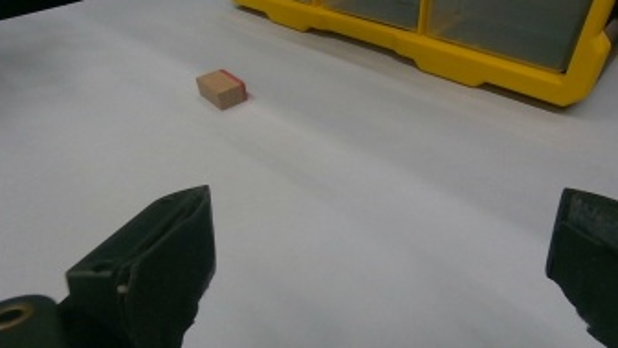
Which sits further from the lens, the point at [244, 235] or the point at [382, 54]? Answer in a sentence.
=> The point at [382, 54] lies farther out.
Which sits further from the lens, the point at [543, 94] or the point at [66, 328]? Answer in a sentence.
=> The point at [543, 94] lies farther out.
Which sits further from the lens, the point at [149, 107] or the point at [193, 19]? Answer in a sentence.
=> The point at [193, 19] lies farther out.
